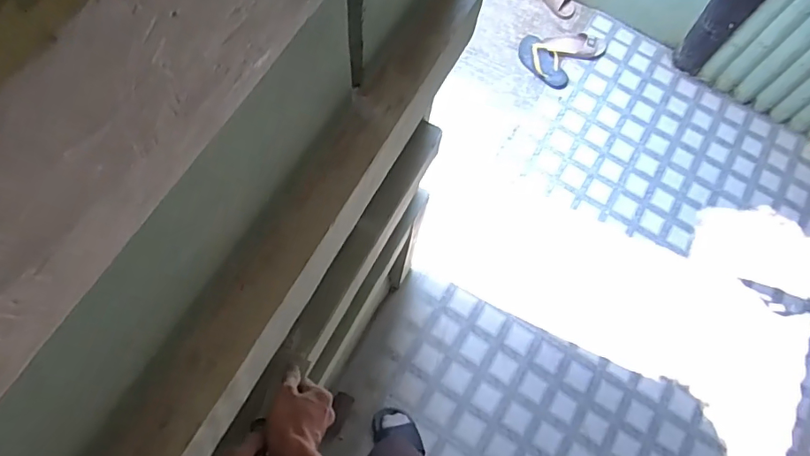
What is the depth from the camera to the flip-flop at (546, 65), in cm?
178.1
